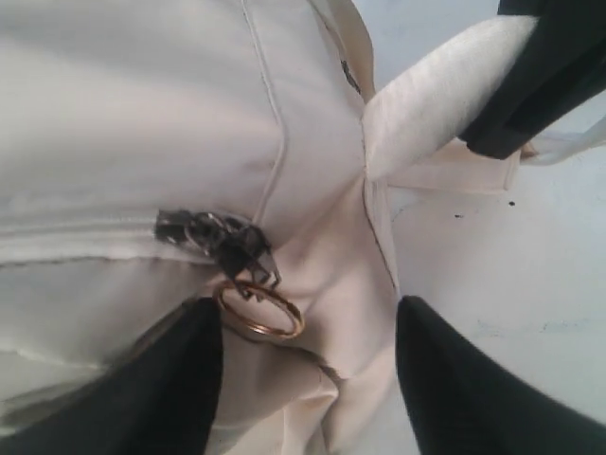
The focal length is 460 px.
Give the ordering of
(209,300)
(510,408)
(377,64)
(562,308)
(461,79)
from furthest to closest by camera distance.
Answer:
(377,64), (562,308), (461,79), (209,300), (510,408)

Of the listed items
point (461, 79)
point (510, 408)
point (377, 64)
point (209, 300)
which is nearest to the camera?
point (510, 408)

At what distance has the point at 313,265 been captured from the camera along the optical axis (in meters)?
0.180

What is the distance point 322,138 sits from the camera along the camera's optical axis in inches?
6.88

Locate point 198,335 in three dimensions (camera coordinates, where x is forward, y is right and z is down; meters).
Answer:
(0.096, -0.021, 0.026)

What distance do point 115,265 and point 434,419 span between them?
0.090 metres

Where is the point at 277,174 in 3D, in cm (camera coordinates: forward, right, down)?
(16.5, -0.8, -1.1)

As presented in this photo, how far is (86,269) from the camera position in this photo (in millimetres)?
129

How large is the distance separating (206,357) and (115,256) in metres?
0.046

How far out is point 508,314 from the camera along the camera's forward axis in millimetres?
310

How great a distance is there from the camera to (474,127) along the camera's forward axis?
6.70 inches

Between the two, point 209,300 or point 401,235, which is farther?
point 401,235

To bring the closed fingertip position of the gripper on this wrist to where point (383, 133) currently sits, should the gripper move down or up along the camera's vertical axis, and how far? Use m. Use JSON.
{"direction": "up", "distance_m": 0.059}

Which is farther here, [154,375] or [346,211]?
[346,211]

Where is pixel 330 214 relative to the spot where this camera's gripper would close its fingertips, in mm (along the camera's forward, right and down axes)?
(55, 9, -29)

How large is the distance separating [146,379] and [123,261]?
5.9cm

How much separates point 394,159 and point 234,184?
0.193 ft

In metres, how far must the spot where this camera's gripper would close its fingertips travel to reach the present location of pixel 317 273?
0.063

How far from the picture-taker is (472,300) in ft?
1.044

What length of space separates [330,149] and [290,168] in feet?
0.058

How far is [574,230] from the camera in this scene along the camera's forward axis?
1.127ft

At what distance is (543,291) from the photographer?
31.7cm

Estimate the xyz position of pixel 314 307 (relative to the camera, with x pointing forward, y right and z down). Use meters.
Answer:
(0.193, 0.005, 0.042)

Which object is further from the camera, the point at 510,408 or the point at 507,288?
the point at 507,288

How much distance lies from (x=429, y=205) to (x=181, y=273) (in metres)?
0.275

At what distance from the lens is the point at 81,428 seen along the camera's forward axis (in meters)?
0.065

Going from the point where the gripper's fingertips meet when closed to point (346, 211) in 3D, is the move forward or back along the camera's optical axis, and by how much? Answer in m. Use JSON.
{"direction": "forward", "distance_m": 0.057}
